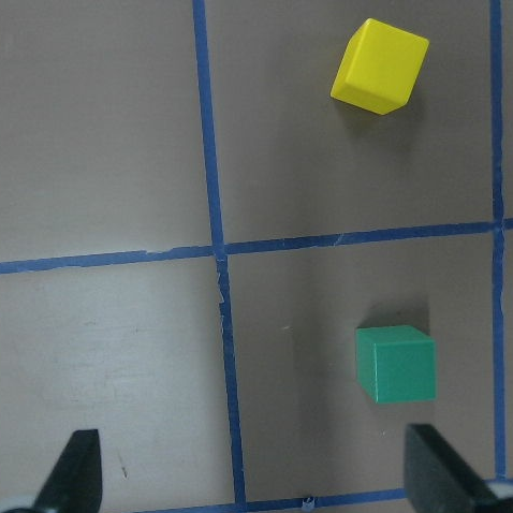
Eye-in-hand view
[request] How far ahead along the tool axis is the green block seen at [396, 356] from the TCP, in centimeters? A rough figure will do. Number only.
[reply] 23
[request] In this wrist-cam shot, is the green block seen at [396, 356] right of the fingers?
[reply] Yes
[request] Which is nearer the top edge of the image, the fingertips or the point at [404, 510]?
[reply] The fingertips
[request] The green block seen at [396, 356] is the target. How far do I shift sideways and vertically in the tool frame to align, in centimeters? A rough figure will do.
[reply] right by 13, then down by 4
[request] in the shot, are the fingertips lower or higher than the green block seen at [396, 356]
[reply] Lower
